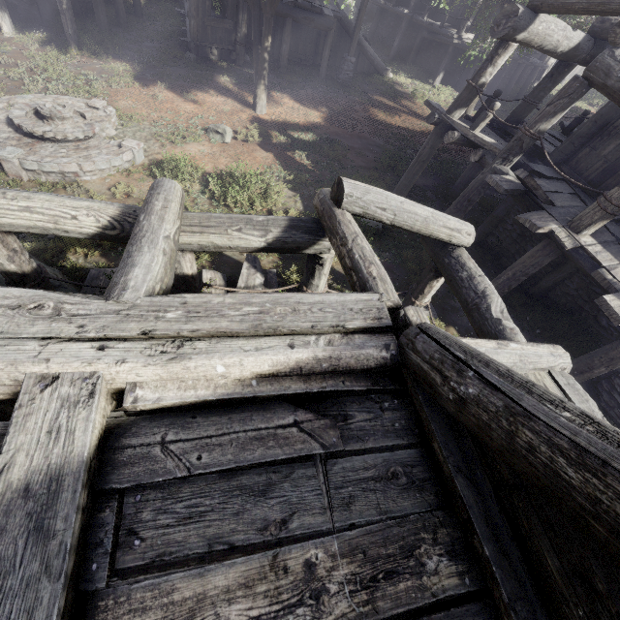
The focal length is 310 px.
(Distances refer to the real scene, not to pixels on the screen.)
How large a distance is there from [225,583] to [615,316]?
6.43 metres

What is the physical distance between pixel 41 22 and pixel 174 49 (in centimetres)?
551

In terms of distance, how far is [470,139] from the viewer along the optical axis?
7809 millimetres

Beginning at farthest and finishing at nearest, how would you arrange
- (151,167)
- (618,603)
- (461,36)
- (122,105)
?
(461,36), (122,105), (151,167), (618,603)

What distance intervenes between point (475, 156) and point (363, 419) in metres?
7.80

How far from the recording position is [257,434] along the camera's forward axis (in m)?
2.00

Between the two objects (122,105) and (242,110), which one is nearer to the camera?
(122,105)

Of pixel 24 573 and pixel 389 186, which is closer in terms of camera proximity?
pixel 24 573

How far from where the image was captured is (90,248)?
6.77 meters

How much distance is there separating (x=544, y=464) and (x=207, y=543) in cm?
171

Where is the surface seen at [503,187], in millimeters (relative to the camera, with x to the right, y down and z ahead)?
(3933, -2494, 6309)

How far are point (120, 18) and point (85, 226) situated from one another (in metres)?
19.1

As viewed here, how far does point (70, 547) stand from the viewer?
1411 millimetres

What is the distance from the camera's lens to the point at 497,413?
5.33ft

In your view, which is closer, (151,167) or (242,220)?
(242,220)

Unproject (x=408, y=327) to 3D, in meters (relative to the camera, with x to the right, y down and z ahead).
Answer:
(0.80, 0.15, 2.52)

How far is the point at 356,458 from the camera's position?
6.93 ft

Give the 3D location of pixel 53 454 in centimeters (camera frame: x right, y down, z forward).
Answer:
(-132, 75, 160)

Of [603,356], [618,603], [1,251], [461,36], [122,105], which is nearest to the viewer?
[618,603]

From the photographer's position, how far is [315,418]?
2.15 m

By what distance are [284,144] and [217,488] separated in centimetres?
1217

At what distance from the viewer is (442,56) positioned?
22.2m

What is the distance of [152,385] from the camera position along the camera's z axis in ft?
6.38
